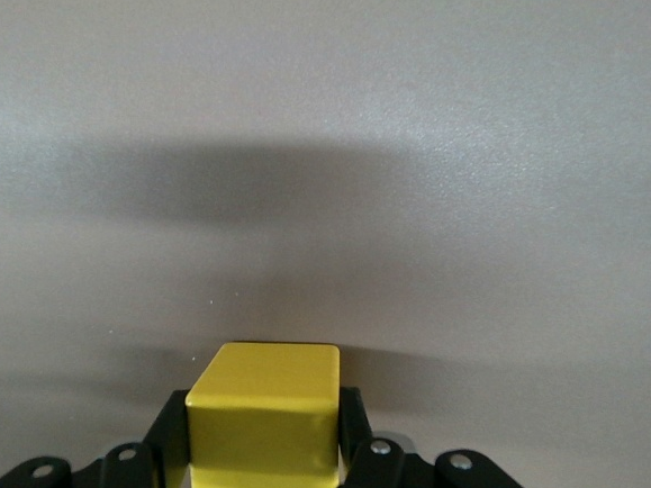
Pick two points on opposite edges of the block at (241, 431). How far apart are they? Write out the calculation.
True size ≈ 4.7 cm
Opposite edges: (189, 431), (336, 431)
Size in pixels = 336 − 189 = 147 px
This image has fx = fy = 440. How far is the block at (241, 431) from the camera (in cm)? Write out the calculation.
Distance = focal length × true size ÷ size in pixels = 440 × 4.7 ÷ 147 = 14.1 cm
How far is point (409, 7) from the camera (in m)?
0.154
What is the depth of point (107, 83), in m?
0.172
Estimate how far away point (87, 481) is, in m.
0.110
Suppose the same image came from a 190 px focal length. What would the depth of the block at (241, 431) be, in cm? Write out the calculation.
Distance = focal length × true size ÷ size in pixels = 190 × 4.7 ÷ 147 = 6.1 cm
